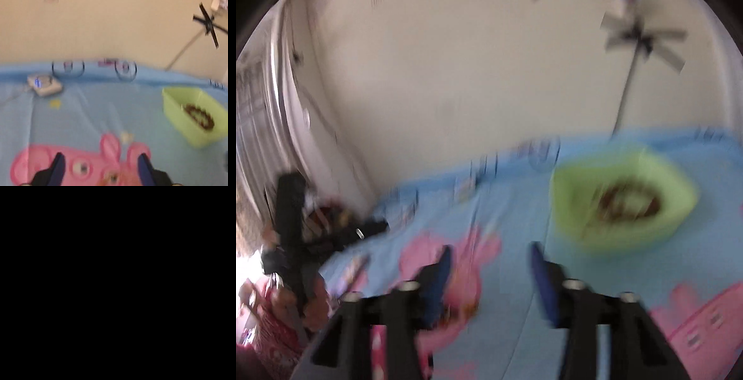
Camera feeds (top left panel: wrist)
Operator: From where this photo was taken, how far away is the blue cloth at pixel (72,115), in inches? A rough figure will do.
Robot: Somewhere near 12 inches.
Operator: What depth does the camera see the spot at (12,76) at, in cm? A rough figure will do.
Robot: Roughly 34 centimetres from the viewpoint.
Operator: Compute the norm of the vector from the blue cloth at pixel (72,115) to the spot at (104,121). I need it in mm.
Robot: 62 millimetres or so.
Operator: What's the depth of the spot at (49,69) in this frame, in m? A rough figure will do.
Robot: Roughly 0.37 metres.
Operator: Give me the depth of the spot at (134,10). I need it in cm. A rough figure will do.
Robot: It's 39 centimetres away.
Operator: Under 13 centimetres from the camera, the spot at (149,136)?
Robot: no
